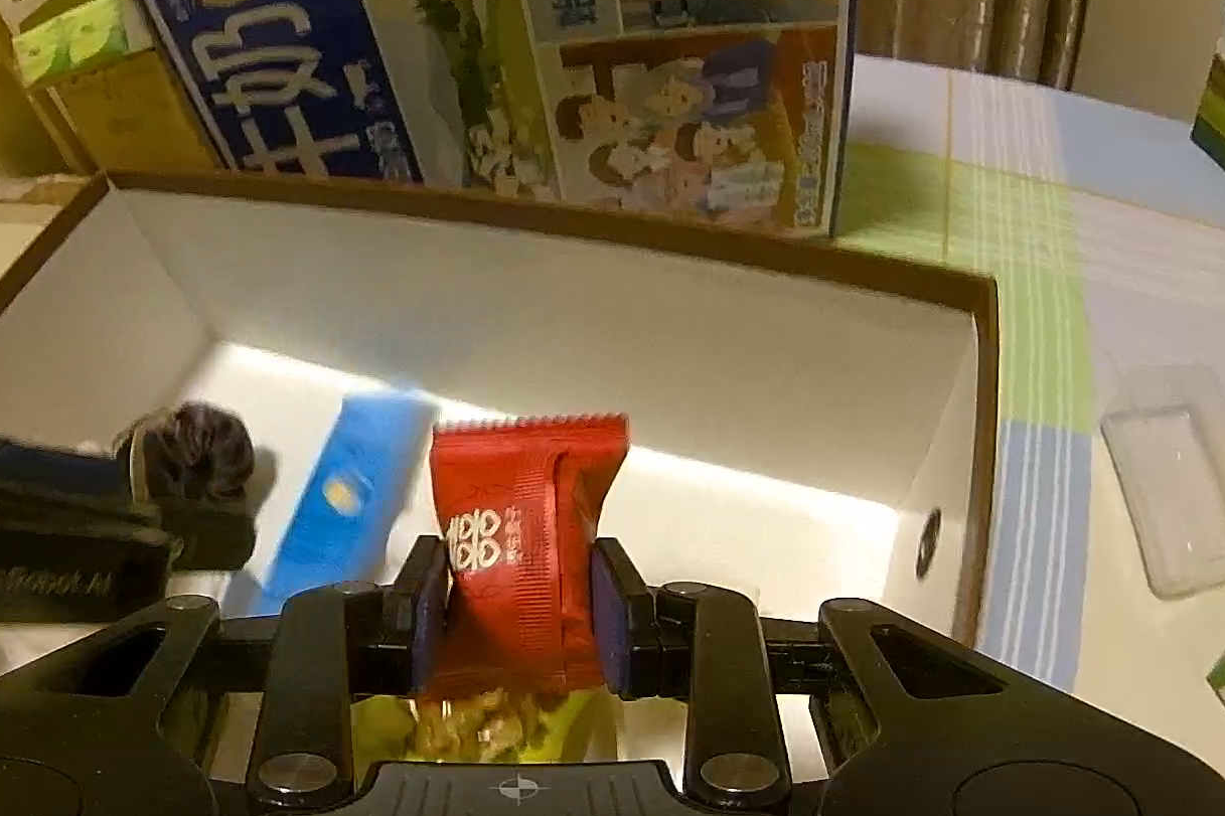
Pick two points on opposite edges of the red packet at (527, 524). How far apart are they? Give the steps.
Real span ≈ 5.3 cm
Edges: (525, 690), (529, 420)
Span in the image = sqrt((529 - 525)^2 + (690 - 420)^2) = 270 px
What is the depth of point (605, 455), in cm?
14.9
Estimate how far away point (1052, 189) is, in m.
0.33
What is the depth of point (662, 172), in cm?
31.2
